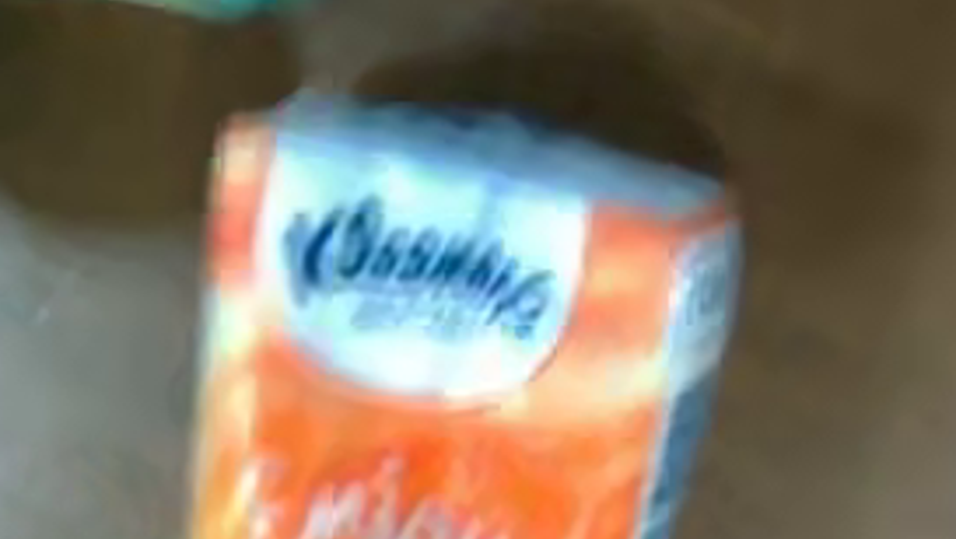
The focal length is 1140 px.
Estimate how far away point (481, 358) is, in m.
0.12
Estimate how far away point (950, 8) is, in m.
0.12
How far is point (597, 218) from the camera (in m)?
0.11
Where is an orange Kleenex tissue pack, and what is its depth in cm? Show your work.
Pixel: (453, 449)
Edge pixels: (200, 363), (673, 505)
Span in pixels = √((673 - 200)² + (505 - 363)²) = 494 px
Real span ≈ 5.5 cm
Distance = focal length × real span / span in pixels = 1140 × 5.5 / 494 = 12.7 cm
